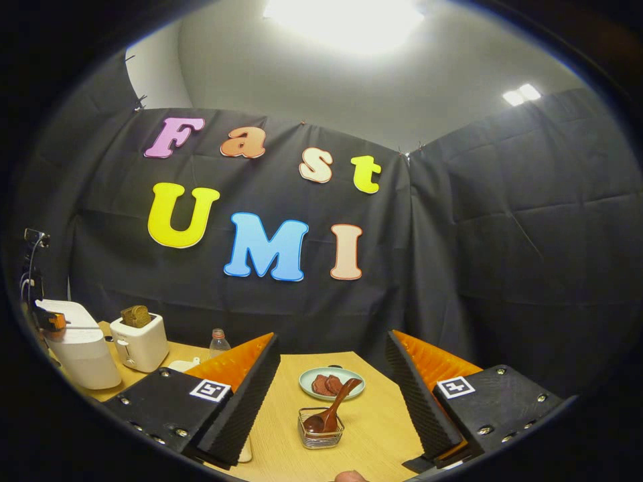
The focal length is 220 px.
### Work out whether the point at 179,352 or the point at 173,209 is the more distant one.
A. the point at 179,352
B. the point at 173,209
B. the point at 173,209

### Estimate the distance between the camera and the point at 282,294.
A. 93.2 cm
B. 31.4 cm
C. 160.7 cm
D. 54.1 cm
A. 93.2 cm

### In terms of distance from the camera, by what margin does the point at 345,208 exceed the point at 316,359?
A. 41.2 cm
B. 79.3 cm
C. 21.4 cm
A. 41.2 cm

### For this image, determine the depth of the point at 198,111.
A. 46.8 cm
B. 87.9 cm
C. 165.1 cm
B. 87.9 cm

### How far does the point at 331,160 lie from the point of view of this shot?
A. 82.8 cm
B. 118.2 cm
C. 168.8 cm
B. 118.2 cm

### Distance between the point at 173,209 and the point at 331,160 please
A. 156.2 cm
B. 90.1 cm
B. 90.1 cm

